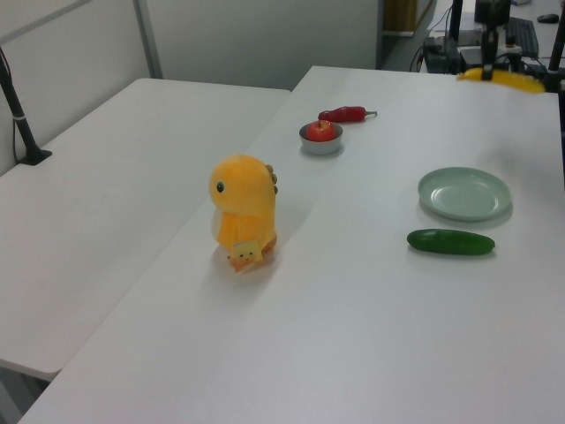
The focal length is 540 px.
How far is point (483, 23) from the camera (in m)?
1.195
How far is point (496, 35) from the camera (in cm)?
121.0
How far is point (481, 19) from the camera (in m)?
1.196
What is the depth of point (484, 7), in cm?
118.2
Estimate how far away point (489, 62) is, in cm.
121.4
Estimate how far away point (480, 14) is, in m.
1.194
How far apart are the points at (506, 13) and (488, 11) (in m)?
0.040
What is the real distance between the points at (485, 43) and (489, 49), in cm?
1.6
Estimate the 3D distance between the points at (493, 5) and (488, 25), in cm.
7.2
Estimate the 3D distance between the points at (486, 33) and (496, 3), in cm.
6.2
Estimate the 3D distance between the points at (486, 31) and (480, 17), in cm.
3.4
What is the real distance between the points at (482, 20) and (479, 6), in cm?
3.1
